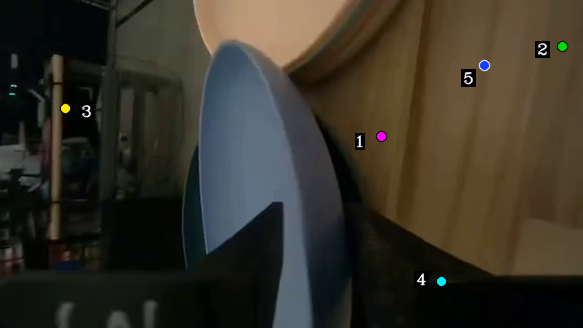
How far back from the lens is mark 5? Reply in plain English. The depth at mark 5 is 6.4 in.
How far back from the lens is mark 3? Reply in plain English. From the lens, mark 3 is about 53.9 in away.
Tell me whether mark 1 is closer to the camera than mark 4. No.
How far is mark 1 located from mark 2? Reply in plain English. Mark 1 and mark 2 are 3.7 in apart.
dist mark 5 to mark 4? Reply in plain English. distance from mark 5 to mark 4 is roughly 6.1 in
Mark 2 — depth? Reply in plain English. From where the picture was taken, mark 2 is about 5.5 in away.
